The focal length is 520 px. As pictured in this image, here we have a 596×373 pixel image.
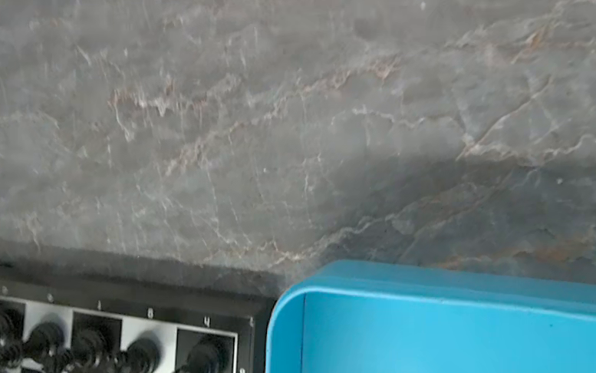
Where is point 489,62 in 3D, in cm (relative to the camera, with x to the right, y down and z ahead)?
(8.8, -5.4, 23.5)

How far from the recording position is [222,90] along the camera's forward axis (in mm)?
274

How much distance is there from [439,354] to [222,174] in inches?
5.18

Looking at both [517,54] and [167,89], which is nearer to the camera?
[517,54]

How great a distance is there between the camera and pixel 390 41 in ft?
0.81

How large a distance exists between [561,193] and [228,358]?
0.17 meters

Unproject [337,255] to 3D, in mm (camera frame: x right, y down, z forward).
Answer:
(19, 30, 257)

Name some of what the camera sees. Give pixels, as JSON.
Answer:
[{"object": "blue tray", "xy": [523, 292]}]

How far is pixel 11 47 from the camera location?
31.6 cm

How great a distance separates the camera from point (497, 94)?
0.23 m

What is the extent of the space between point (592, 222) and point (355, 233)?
102mm

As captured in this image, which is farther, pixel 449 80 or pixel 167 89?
pixel 167 89

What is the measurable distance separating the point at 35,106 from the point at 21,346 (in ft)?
0.43

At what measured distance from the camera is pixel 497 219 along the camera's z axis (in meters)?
0.24

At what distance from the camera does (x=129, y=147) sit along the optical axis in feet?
0.95

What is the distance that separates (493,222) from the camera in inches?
9.30

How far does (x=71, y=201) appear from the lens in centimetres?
30.2

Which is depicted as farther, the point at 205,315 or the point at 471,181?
the point at 205,315
